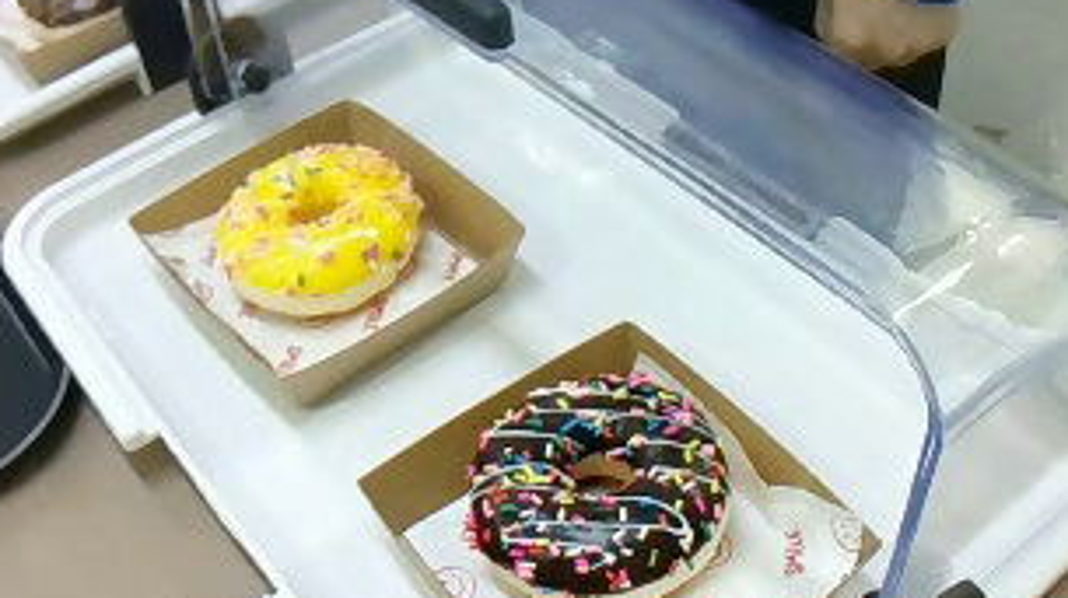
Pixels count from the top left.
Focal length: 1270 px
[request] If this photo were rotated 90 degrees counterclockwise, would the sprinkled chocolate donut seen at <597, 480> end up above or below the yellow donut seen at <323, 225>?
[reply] Above.
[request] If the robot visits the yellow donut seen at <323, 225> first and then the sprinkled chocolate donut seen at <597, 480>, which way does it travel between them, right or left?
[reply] Right.
